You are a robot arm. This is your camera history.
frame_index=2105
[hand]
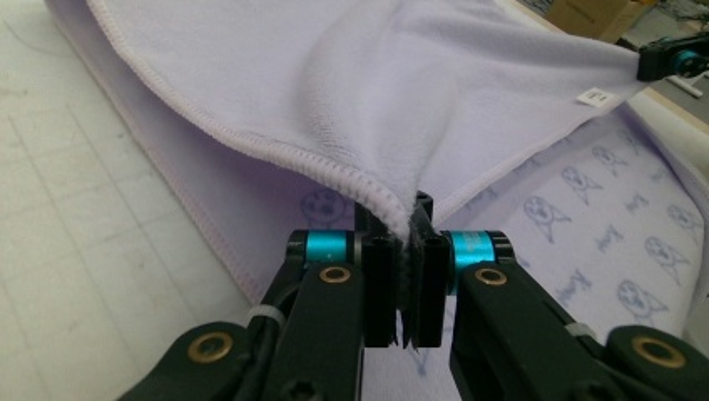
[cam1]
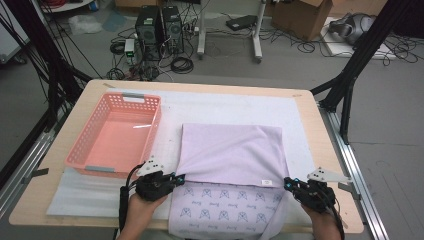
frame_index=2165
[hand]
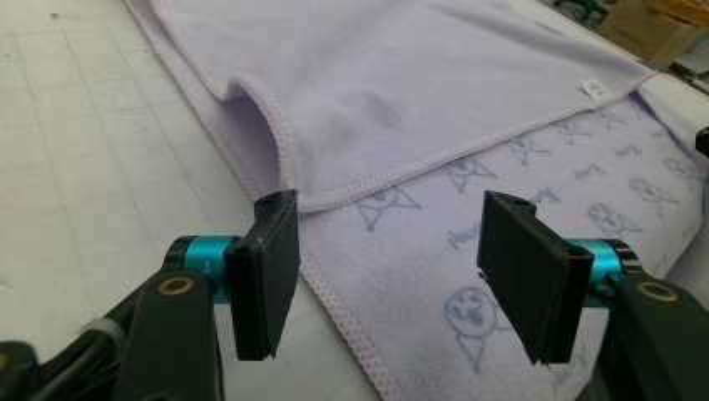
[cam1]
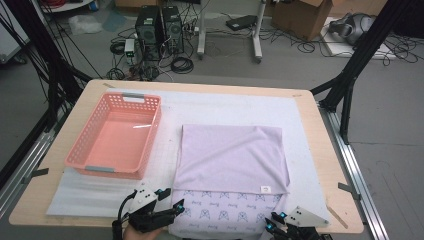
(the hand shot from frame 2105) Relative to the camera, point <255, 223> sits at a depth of 6 inches.
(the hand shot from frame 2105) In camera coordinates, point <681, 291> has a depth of 8 inches.
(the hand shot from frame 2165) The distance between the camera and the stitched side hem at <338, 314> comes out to 5 inches.
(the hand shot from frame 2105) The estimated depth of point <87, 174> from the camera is 6 inches.
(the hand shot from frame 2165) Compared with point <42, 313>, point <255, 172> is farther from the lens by 2 inches.
